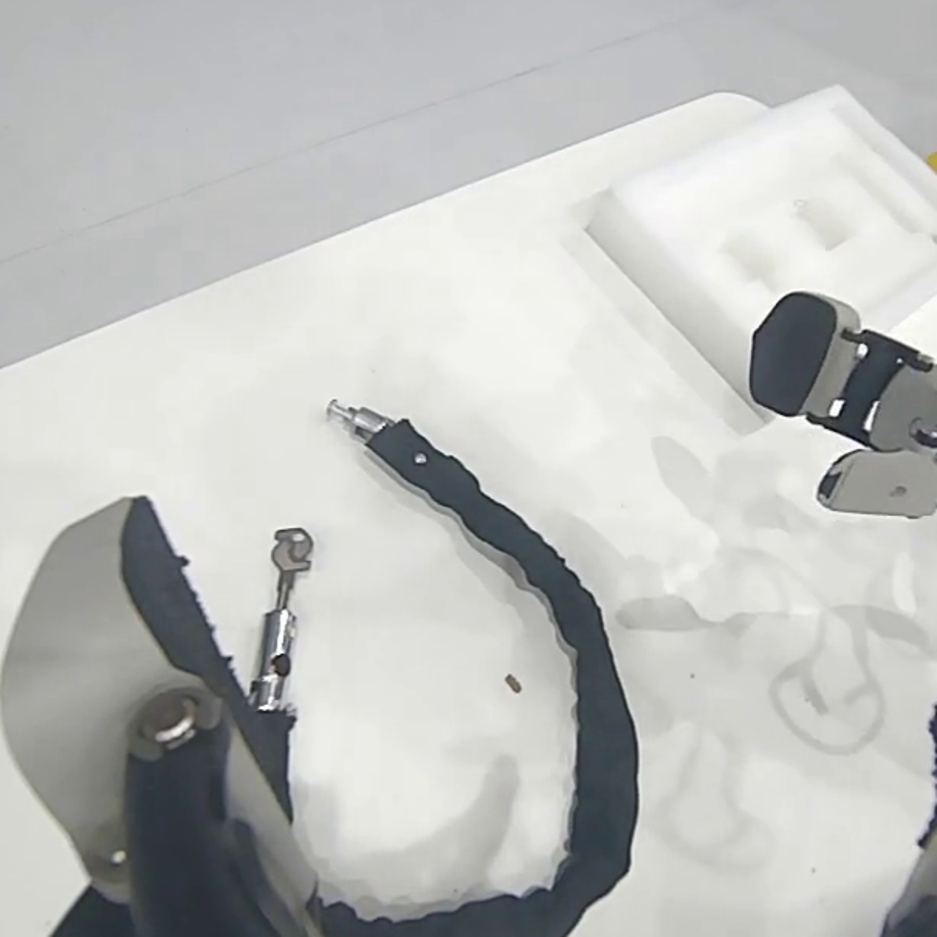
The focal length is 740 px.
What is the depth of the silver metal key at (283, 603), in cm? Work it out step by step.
Real span ≈ 9.9 cm
Edges: (269, 709), (294, 528)
Span in pixels = sqrt((294 - 269)^2 + (709 - 528)^2) = 183 px
Distance from the camera = focal length * real span / span in pixels = 740 * 9.9 / 183 = 40.0 cm
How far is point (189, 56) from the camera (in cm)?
148.9
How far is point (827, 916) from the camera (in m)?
0.39
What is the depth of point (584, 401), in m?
0.50
